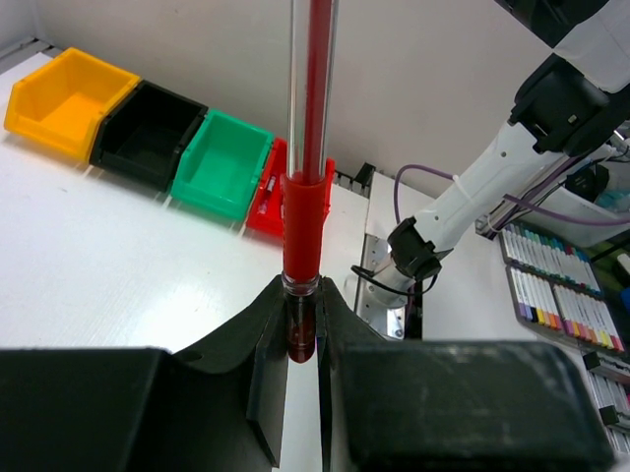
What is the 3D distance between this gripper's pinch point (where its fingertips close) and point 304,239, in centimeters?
4.7

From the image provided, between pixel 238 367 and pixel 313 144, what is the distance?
0.053 meters

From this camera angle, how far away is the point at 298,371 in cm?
53.9

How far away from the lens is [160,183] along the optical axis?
0.603 m

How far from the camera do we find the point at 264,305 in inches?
4.28

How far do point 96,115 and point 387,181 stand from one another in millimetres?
580

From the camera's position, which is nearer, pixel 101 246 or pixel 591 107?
pixel 591 107

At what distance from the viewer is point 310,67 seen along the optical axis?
0.262 feet

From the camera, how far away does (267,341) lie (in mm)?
86

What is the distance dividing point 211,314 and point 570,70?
1.675 ft

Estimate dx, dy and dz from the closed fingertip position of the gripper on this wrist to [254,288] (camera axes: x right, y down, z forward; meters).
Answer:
(-0.092, 0.061, 0.442)

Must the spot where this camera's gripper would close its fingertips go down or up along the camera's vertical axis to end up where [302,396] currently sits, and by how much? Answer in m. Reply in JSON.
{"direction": "down", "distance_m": 0.198}

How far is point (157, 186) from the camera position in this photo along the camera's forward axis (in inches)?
24.00

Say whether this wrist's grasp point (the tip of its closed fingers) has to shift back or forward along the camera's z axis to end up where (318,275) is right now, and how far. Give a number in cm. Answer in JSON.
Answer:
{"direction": "back", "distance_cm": 3.1}

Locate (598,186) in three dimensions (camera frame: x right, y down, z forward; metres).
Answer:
(0.713, -0.128, 0.972)

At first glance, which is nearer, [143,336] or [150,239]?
[143,336]

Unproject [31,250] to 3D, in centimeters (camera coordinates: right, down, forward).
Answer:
(-37.4, 1.8, 49.8)

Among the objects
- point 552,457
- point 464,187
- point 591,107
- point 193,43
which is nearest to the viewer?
point 552,457

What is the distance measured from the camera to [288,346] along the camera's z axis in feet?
0.418

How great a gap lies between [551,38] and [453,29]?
496 mm

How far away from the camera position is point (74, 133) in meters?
0.632

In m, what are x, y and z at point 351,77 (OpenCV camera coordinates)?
(0.065, -0.310, 0.748)

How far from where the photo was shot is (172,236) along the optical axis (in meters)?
0.590

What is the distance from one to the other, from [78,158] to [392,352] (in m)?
0.677

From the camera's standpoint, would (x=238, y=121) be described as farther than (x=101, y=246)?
Yes

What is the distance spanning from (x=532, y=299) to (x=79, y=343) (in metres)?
0.812

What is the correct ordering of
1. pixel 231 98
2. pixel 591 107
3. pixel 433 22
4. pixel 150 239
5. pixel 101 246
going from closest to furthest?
pixel 591 107 → pixel 101 246 → pixel 150 239 → pixel 433 22 → pixel 231 98
